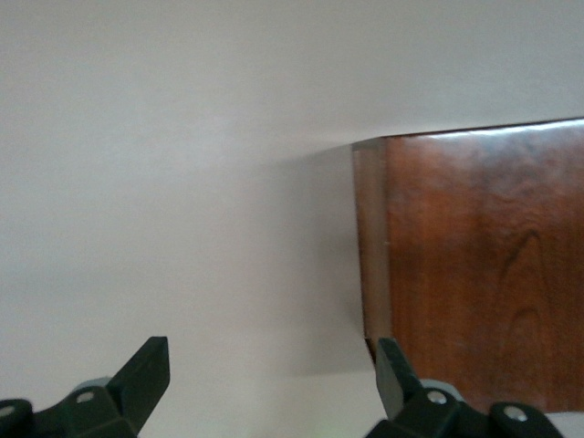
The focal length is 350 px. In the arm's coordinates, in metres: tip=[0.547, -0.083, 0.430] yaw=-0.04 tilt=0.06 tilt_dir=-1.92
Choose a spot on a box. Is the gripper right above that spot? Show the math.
Box: at (474, 265)
Where the gripper would land: (294, 221)
Gap right in the image ~ 0.203 m
Gap up in the image ~ -0.021 m
Image right, in the arm's axes = (cos(yaw), sin(yaw)) = (cos(-0.04), sin(-0.04)) = (0.999, -0.040)
Image up, in the arm's axes = (-sin(yaw), cos(yaw)) = (0.040, 0.999)
Move = gap right * image right + gap up * image up = 0.203 * (0.999, -0.040) + (-0.021) * (0.040, 0.999) = (0.202, -0.029) m
Goal = tip + move = (0.547, -0.083) + (0.202, -0.029) = (0.749, -0.112) m
Distance to move = sqrt(0.202**2 + (-0.029)**2) = 0.204 m
Lined up (within 0.02 m)? 0.204 >= 0.02, so no
